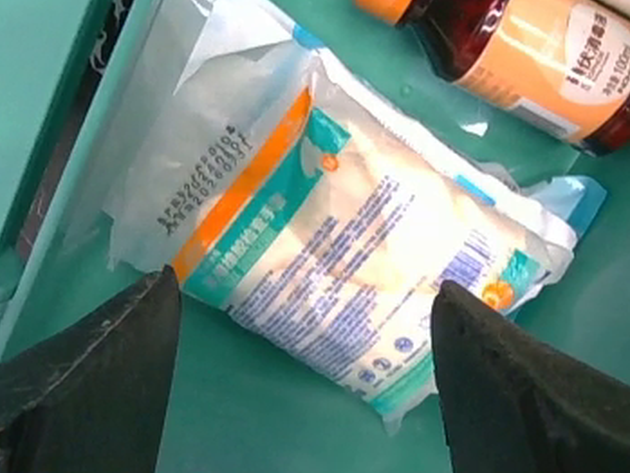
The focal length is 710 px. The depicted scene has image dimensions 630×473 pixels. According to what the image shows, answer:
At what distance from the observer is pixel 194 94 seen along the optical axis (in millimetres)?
234

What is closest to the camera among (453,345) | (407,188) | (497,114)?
(453,345)

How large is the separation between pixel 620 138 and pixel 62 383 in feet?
0.630

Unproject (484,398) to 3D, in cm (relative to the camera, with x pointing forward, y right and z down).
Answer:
(10.4, 2.5, 2.3)

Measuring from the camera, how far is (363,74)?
0.840 ft

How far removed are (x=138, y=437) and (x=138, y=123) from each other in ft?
0.471

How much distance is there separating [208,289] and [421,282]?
0.220 feet

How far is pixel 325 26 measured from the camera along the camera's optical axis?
24.9 cm

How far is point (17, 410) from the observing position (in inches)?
3.09

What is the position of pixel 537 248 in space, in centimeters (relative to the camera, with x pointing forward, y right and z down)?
(21.5, 6.7, 0.3)

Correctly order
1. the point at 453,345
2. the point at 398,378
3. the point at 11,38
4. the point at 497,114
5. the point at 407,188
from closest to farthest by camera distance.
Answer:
the point at 453,345
the point at 11,38
the point at 407,188
the point at 398,378
the point at 497,114

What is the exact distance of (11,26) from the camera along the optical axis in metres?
0.153

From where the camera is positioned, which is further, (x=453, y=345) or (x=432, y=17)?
(x=432, y=17)

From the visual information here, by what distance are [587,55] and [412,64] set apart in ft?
0.210

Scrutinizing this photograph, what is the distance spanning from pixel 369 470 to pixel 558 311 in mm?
82

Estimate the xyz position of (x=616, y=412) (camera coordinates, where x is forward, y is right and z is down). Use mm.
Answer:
(80, 34, 20)

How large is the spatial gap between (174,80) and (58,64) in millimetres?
91

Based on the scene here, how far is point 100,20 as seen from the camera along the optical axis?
147 millimetres

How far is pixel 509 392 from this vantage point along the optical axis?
9.1cm

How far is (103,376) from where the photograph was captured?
99mm

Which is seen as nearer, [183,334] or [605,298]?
[605,298]

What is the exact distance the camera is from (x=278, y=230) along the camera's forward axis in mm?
212

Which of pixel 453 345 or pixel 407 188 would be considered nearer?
pixel 453 345
